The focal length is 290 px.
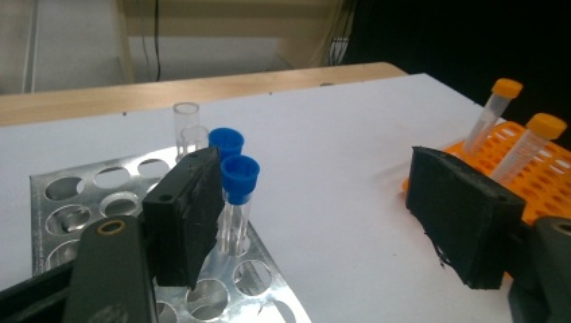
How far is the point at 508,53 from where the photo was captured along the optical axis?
0.980 metres

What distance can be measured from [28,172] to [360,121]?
38.3 cm

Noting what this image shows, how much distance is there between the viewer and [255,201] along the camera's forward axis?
0.278 meters

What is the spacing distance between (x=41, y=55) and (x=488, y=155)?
228.9 cm

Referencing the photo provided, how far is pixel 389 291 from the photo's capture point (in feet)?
0.768

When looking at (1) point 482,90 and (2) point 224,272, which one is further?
(1) point 482,90

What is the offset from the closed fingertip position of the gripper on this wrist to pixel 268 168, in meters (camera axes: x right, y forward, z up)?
(-0.028, 0.202, 0.000)

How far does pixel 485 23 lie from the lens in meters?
1.031

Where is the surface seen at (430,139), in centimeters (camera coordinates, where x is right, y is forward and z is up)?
(21.3, 42.8, 3.3)

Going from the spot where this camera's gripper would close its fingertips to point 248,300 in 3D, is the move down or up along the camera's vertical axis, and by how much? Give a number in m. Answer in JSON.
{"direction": "down", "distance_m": 0.058}

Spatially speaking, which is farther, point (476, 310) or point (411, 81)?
point (411, 81)

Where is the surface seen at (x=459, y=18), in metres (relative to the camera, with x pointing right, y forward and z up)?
(0.672, 1.116, 0.553)

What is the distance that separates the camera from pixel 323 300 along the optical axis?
0.715ft

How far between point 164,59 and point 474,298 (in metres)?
2.085

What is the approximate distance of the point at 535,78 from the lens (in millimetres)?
920

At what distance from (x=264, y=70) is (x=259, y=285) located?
204.3 cm

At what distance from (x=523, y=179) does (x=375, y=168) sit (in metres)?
0.150

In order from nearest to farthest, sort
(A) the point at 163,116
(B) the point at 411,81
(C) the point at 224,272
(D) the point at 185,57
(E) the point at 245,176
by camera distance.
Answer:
(E) the point at 245,176
(C) the point at 224,272
(A) the point at 163,116
(B) the point at 411,81
(D) the point at 185,57

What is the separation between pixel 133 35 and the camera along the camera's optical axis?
1.369m

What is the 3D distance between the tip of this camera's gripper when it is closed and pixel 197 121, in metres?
0.099

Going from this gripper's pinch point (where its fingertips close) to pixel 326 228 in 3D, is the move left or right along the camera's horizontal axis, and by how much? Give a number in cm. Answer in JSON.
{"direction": "right", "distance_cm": 2.8}

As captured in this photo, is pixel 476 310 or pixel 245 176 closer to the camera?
pixel 245 176

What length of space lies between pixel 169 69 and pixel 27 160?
1.751 meters

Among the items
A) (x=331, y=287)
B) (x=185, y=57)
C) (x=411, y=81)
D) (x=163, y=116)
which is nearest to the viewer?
(x=331, y=287)

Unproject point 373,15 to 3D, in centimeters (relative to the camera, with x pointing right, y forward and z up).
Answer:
(41.3, 135.8, 68.3)

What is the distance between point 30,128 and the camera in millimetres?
294

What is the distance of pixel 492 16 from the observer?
1010 millimetres
